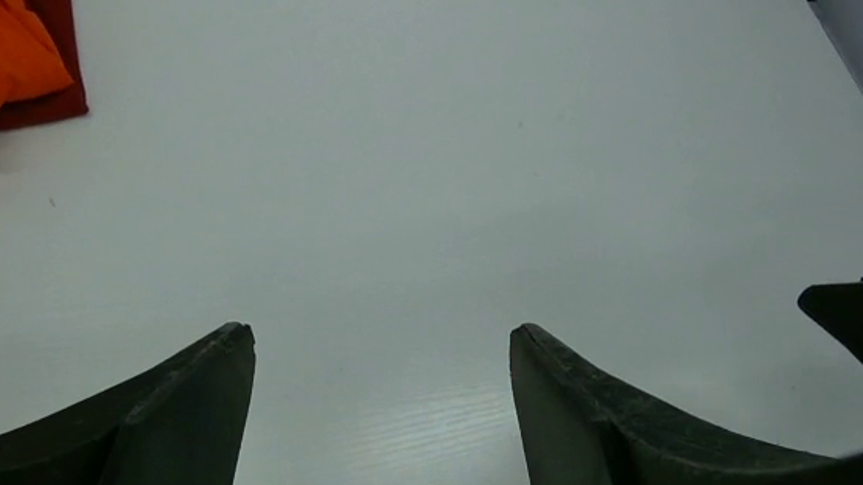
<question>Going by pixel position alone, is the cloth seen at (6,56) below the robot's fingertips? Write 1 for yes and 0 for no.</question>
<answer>0.</answer>
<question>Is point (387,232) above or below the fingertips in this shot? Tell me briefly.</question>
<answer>Point (387,232) appears above the fingertips in the shot.</answer>
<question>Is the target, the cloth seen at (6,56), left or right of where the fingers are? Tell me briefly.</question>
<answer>Left, I think.</answer>
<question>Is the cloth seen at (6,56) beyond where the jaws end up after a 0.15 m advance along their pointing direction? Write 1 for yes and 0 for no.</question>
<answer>1</answer>
